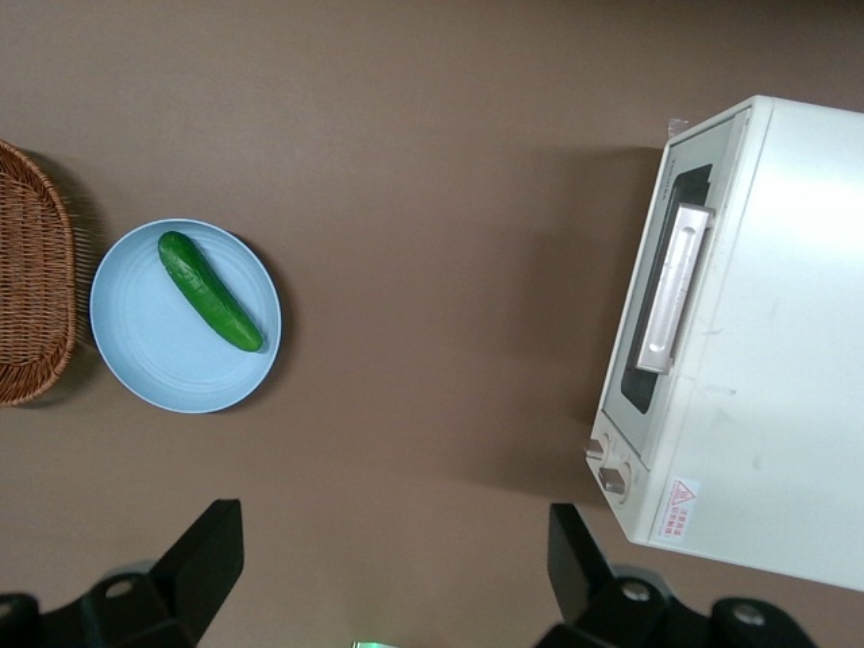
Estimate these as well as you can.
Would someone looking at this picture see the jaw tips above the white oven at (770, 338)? No.
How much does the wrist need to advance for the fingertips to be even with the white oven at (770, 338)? About 0.238 metres, forward only.
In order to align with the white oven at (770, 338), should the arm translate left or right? Confirmed: right.
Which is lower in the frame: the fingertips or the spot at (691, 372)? The fingertips are lower in the frame.
